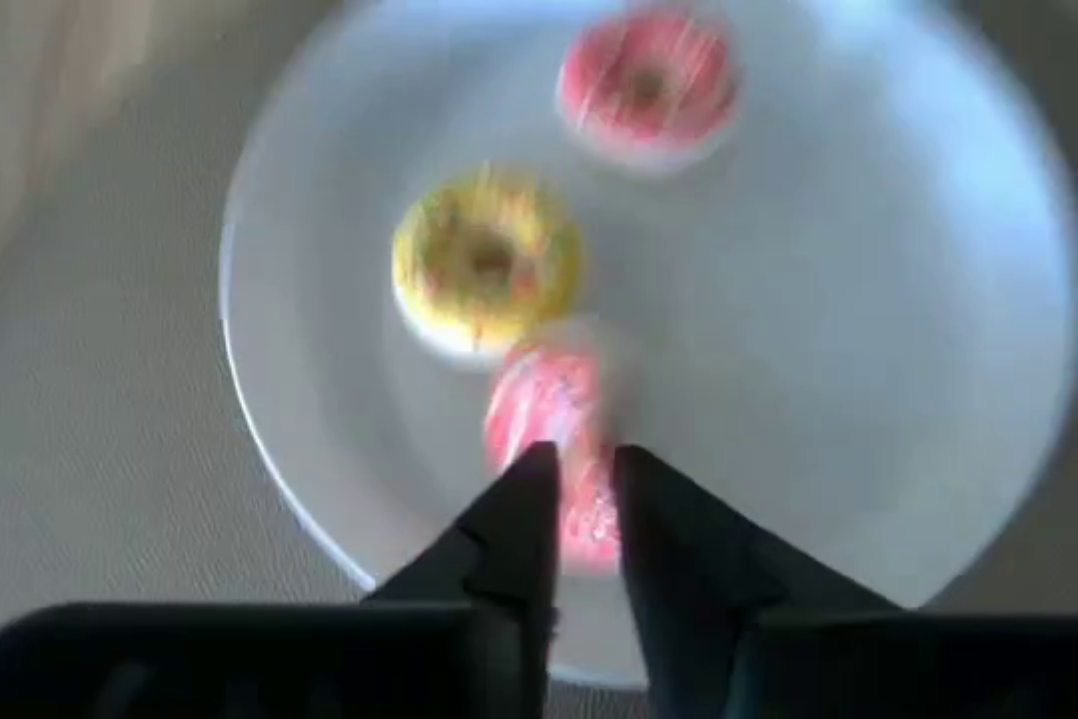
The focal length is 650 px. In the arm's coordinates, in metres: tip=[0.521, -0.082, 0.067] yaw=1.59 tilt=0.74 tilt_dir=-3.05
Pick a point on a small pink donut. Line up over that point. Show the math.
Small pink donut: at (545, 396)
Going straight down, the gripper lands at: (597, 508)
Error right in the picture ≈ -0.011 m
Error up in the picture ≈ 0.024 m
Picture right, in the arm's axes = (cos(yaw), sin(yaw)) = (cos(1.59), sin(1.59)) = (-0.019, 1.000)
Picture up, in the arm's axes = (-sin(yaw), cos(yaw)) = (-1.000, -0.019)
Move = error right · picture right + error up · picture up = -0.011 · (-0.019, 1.000) + 0.024 · (-1.000, -0.019) = (-0.024, -0.011) m
Goal = tip + move = (0.521, -0.082) + (-0.024, -0.011) = (0.497, -0.093) m
Distance to move = √((-0.024)² + (-0.011)²) = 0.026 m
Lined up before moving (within 0.02 m)? 0.026 ≥ 0.02, so no
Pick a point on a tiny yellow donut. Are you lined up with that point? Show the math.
Tiny yellow donut: at (488, 260)
Going straight down, the gripper lands at: (597, 508)
Error right in the picture ≈ -0.025 m
Error up in the picture ≈ 0.058 m
Picture right, in the arm's axes = (cos(yaw), sin(yaw)) = (cos(1.59), sin(1.59)) = (-0.019, 1.000)
Picture up, in the arm's axes = (-sin(yaw), cos(yaw)) = (-1.000, -0.019)
Move = error right · picture right + error up · picture up = -0.025 · (-0.019, 1.000) + 0.058 · (-1.000, -0.019) = (-0.058, -0.026) m
Goal = tip + move = (0.521, -0.082) + (-0.058, -0.026) = (0.463, -0.108) m
Distance to move = √((-0.058)² + (-0.026)²) = 0.064 m
Lined up (within 0.02 m)? 0.064 ≥ 0.02, so no
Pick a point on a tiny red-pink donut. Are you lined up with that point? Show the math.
Tiny red-pink donut: at (661, 40)
Going straight down, the gripper lands at: (597, 508)
Error right in the picture ≈ 0.021 m
Error up in the picture ≈ 0.122 m
Picture right, in the arm's axes = (cos(yaw), sin(yaw)) = (cos(1.59), sin(1.59)) = (-0.019, 1.000)
Picture up, in the arm's axes = (-sin(yaw), cos(yaw)) = (-1.000, -0.019)
Move = error right · picture right + error up · picture up = 0.021 · (-0.019, 1.000) + 0.122 · (-1.000, -0.019) = (-0.122, 0.019) m
Goal = tip + move = (0.521, -0.082) + (-0.122, 0.019) = (0.399, -0.063) m
Distance to move = √((-0.122)² + 0.019²) = 0.123 m
Lined up (within 0.02 m)? 0.123 ≥ 0.02, so no
